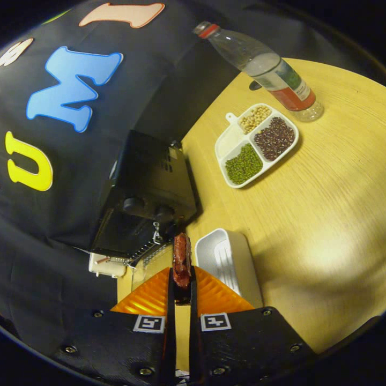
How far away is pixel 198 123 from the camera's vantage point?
19.62 inches

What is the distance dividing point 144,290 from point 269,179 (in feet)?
0.742

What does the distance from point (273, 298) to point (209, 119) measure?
0.485 m

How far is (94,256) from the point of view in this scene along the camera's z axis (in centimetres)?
58.1

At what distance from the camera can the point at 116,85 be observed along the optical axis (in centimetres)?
38.9

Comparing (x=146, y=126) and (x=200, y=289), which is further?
(x=146, y=126)

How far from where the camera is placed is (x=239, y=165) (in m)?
0.287

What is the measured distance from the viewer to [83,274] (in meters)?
0.833

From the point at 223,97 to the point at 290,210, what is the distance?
411mm

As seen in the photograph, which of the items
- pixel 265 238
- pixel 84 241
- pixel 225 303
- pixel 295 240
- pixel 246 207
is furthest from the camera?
pixel 84 241

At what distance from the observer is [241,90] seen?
35.4cm

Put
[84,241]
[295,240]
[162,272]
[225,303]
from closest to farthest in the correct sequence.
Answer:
[225,303]
[162,272]
[295,240]
[84,241]

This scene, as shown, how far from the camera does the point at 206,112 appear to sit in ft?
1.570

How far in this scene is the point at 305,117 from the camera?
0.605 feet

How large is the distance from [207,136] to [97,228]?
0.384m

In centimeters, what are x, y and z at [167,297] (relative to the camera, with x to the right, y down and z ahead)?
(-1.4, 7.2, 8.5)

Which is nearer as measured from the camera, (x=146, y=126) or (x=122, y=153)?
(x=122, y=153)

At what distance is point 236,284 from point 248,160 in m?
0.210

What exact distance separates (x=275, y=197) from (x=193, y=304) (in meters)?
0.192

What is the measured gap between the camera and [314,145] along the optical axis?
0.593ft

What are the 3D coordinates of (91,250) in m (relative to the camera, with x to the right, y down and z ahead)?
(-0.306, 0.199, 0.425)

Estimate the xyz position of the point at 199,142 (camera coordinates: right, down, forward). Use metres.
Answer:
(0.019, -0.159, 0.462)

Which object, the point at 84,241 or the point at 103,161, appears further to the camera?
the point at 84,241
